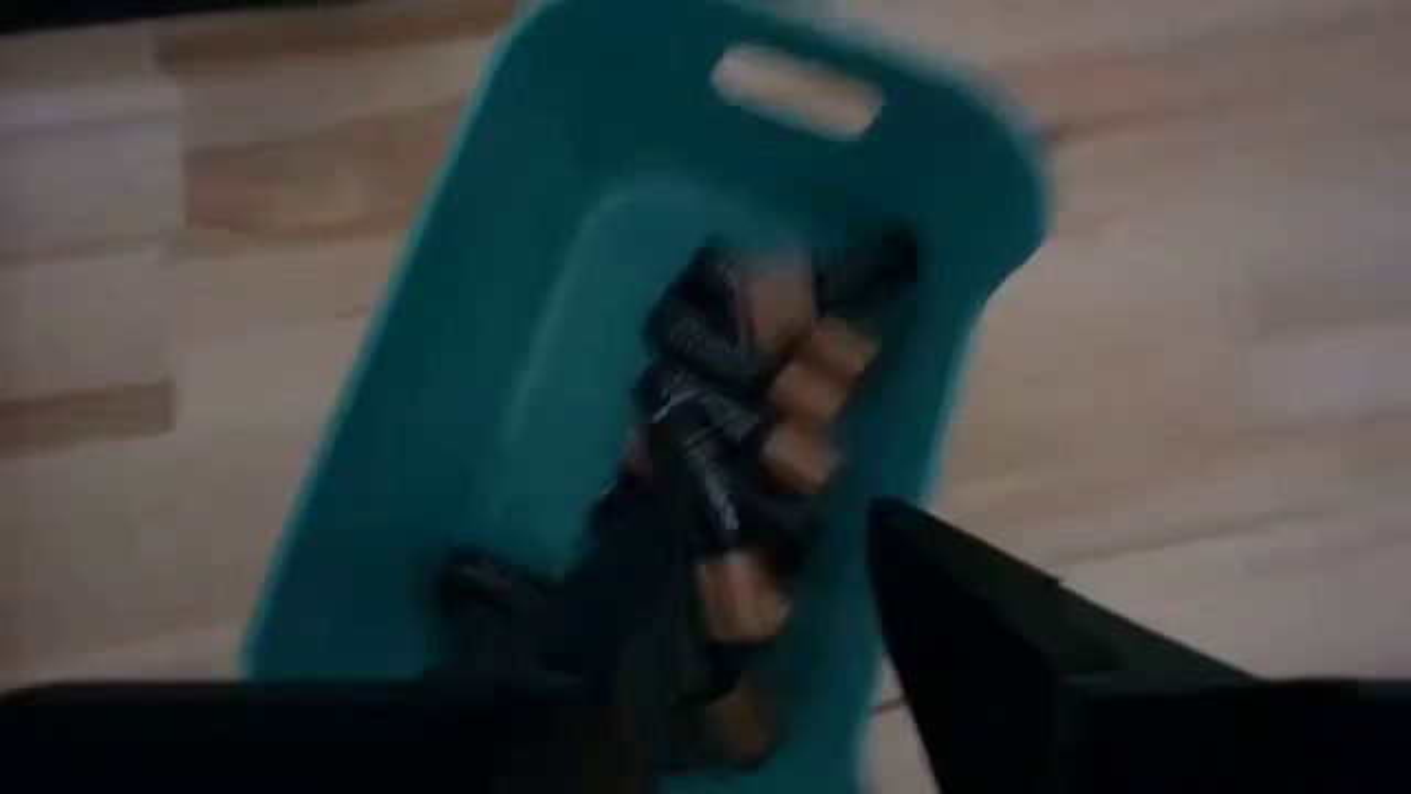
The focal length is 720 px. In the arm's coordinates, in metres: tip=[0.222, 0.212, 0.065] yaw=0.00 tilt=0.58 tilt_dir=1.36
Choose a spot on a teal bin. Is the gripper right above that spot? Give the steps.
Teal bin: pixel (442, 331)
Spot straight below the gripper: (733, 537)
Offset right in the image: about -0.059 m
Offset up in the image: about 0.039 m
Image right, in the arm's axes = (cos(yaw), sin(yaw)) = (cos(0.00), sin(0.00)) = (1.000, 0.000)
Image up, in the arm's axes = (-sin(yaw), cos(yaw)) = (0.000, 1.000)
Move = offset right * image right + offset up * image up = -0.059 * (1.000, 0.000) + 0.039 * (0.000, 1.000) = (-0.059, 0.039) m
New position = tip + move = (0.222, 0.212) + (-0.059, 0.039) = (0.163, 0.251) m
Distance to move = sqrt((-0.059)^2 + 0.039^2) = 0.071 m
Lined up (within 0.02 m)? 0.071 >= 0.02, so no
